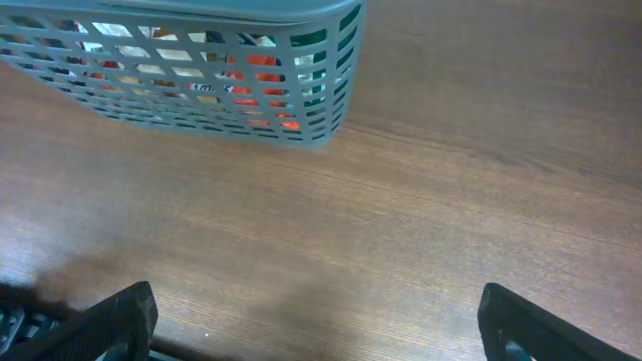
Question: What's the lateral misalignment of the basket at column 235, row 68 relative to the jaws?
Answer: left: 6.7 cm

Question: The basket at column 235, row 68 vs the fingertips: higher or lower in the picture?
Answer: higher

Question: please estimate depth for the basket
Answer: ~25.8 cm

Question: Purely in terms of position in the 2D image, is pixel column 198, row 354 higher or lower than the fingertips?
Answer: lower

